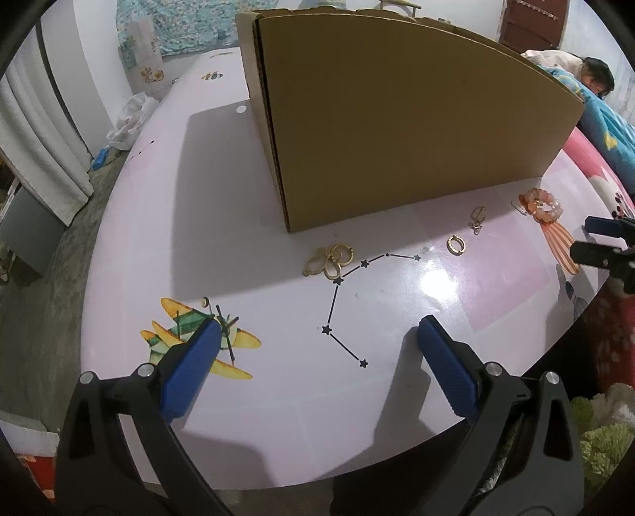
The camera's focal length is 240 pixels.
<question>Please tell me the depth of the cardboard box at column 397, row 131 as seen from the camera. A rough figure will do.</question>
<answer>10 cm</answer>
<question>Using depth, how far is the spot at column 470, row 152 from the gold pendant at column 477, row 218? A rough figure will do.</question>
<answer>5 cm</answer>
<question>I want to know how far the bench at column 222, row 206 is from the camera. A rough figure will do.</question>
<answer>15 cm</answer>
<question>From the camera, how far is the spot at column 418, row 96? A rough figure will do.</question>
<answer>8 cm</answer>
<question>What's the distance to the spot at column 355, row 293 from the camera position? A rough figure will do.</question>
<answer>12 cm</answer>
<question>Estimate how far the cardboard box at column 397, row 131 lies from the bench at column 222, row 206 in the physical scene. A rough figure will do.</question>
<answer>12 cm</answer>
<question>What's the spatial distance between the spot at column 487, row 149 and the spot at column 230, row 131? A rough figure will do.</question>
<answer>22 cm</answer>
